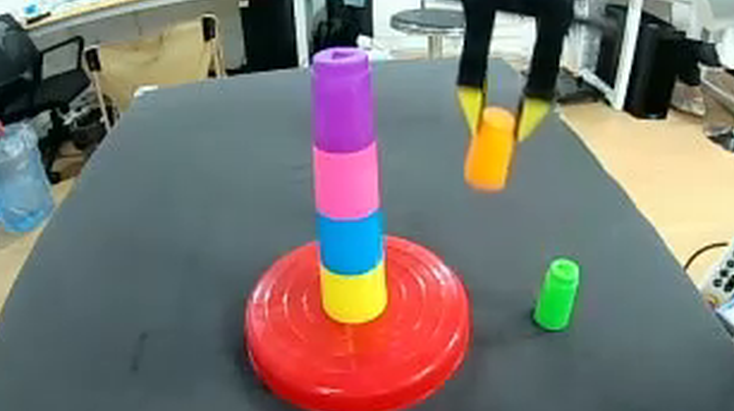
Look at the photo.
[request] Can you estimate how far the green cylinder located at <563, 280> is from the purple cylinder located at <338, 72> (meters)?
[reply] Roughly 0.215 meters.
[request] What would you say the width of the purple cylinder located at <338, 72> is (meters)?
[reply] About 0.032 meters, judging by the image.
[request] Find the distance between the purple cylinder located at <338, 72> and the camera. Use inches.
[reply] The depth is 10.0 inches.
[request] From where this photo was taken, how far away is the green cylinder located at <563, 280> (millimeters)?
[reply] The depth is 353 millimeters.
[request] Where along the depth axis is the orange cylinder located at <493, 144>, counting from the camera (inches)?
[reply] Its depth is about 14.2 inches.
